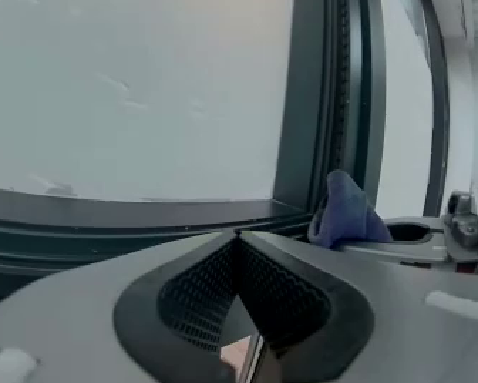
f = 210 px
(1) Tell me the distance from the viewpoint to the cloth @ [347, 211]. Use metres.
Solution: Estimated at 0.178 m.
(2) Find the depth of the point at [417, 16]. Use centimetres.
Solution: Close to 93.7 cm.
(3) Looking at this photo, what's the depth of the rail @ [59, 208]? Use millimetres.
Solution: 127 mm, roughly.
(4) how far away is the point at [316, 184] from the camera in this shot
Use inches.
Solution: Around 9.2 in.
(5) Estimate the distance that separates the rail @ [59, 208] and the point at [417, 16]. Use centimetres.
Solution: My estimate is 203.5 cm.
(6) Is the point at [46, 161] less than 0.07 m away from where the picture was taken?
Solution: No
